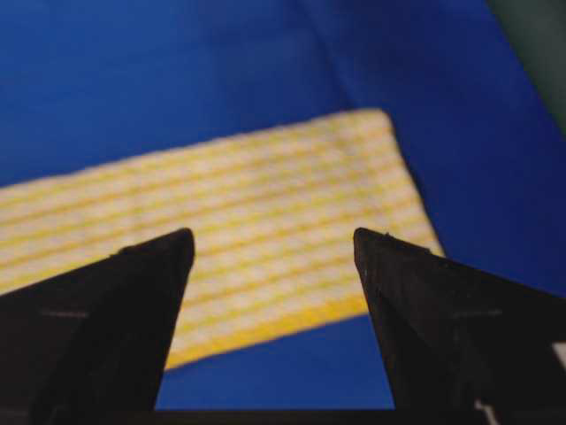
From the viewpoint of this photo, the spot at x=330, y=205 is 0.357 metres away.
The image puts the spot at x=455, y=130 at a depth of 0.388 metres.
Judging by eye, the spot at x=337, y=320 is 0.325 metres from the camera.
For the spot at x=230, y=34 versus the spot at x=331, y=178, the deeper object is the spot at x=230, y=34.
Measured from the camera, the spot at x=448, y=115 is 0.394 metres away.
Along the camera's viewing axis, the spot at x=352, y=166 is 0.371 metres out.
